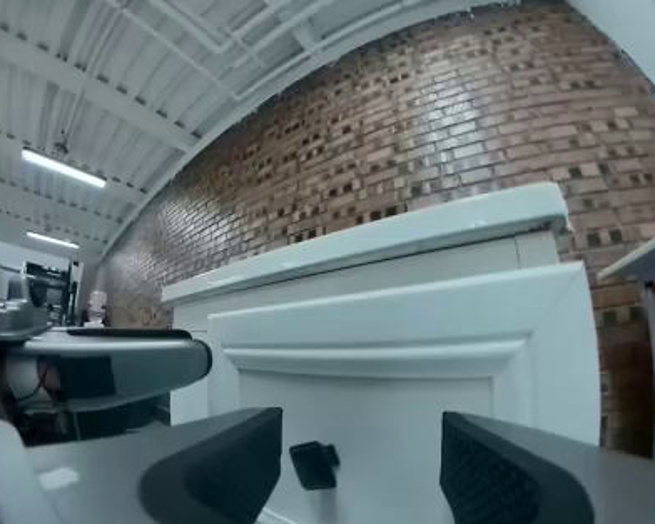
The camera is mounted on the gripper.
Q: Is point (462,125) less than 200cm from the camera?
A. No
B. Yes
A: B.
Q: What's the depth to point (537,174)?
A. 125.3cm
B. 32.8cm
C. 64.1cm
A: C.
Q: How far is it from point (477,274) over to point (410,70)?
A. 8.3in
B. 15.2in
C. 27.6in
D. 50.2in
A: D.
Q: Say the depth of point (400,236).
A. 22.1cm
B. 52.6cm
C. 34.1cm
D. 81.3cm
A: C.
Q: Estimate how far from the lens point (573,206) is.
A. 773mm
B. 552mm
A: B.
